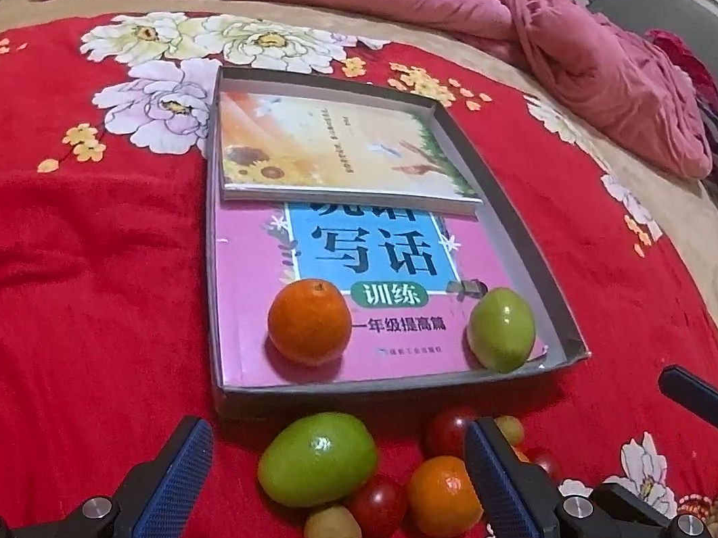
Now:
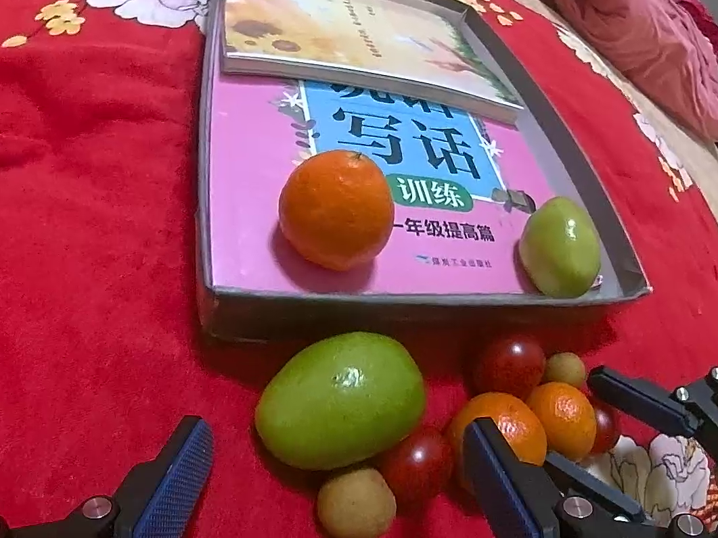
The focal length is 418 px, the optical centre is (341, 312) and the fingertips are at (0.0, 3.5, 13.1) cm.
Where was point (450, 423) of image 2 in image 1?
[409, 477]
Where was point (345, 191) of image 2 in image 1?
[311, 314]
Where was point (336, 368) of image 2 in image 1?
[311, 437]
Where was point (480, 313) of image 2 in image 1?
[429, 391]
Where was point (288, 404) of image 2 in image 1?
[279, 462]
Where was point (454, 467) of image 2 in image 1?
[408, 508]
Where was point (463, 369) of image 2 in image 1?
[419, 434]
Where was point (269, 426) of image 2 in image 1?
[266, 477]
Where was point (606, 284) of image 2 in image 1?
[551, 353]
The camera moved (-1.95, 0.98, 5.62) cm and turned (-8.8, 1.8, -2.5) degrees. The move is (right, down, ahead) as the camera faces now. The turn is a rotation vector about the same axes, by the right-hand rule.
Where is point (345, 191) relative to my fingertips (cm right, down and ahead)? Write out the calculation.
In image 1: (311, 314)
Lens distortion: small
Corrected for the turn = (311, 314) rotated by (8.8, -1.8, 2.5) degrees = (299, 248)
Shift in y = 248 - 191 = 57 px
Pixels from centre = 248 - 312 = -64 px
Depth = (focal length * move down - pixels from centre * move ahead) / shift = (418 * 0.98 - (-64) * 5.62) / 57 = (409.64 - (-359.68)) / 57 = 769.32 / 57 = 13.5 cm
Right of the camera = (x - centre x) * depth / focal length = (345 - 341) * 13.5 / 418 = 0.1 cm
Down from the camera = (y - centre y) * depth / focal length = (191 - 312) * 13.5 / 418 = -3.9 cm
Offset = (right, down, depth) - fingertips = (0.1, -3.9, 13.5) - (0.0, 3.5, 13.1) = (0.1, -7.4, 0.4) cm
Would closing now pinch that exact spot? no
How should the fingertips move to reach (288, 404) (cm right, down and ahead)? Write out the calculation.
In image 1: (279, 462)
Lens distortion: too large to triangulate
Estimated depth ~ 11.4 cm
Right of the camera = (x - centre x) * depth / focal length = (288 - 341) * 11.4 / 418 = -1.4 cm
Down from the camera = (y - centre y) * depth / focal length = (404 - 312) * 11.4 / 418 = 2.5 cm
Offset = (right, down, depth) - fingertips = (-1.4, 2.5, 11.4) - (0.0, 3.5, 13.1) = (-1.4, -1.0, -1.7) cm
Would closing now pinch that exact spot? maybe
